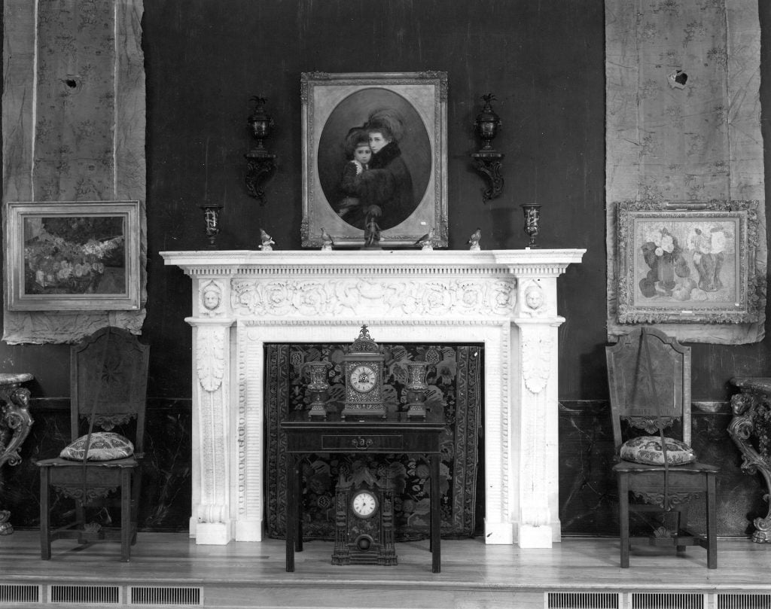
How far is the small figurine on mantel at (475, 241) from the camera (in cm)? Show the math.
Opposite edges: (477, 228), (476, 251)
Physical size ≈ 14.2 cm
Size in the image = √((477 − 476)² + (251 − 228)²) = 23 px
Focal length ≈ 860 px
Distance from the camera = focal length × physical size / size in the image = 860 × 14.2 / 23 = 531.0 cm
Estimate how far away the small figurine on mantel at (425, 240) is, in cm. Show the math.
Opposite edges: (429, 228), (429, 251)
Physical size ≈ 14.2 cm
Size in the image = 251 − 228 = 23 px
Distance from the camera = focal length × physical size / size in the image = 860 × 14.2 / 23 = 531.0 cm
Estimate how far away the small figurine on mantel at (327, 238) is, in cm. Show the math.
Opposite edges: (323, 228), (323, 250)
Physical size ≈ 14.4 cm
Size in the image = 250 − 228 = 22 px
Distance from the camera = focal length × physical size / size in the image = 860 × 14.4 / 22 = 562.9 cm
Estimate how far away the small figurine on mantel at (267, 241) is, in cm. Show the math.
Opposite edges: (263, 229), (263, 251)
Physical size ≈ 13.9 cm
Size in the image = 251 − 229 = 22 px
Distance from the camera = focal length × physical size / size in the image = 860 × 13.9 / 22 = 543.4 cm
